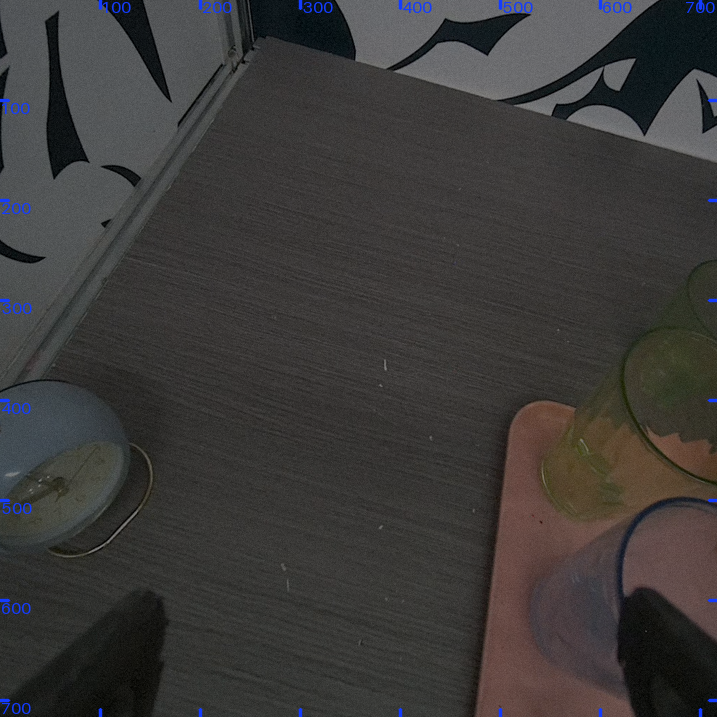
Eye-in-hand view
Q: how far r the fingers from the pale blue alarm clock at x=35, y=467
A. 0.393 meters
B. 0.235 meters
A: B
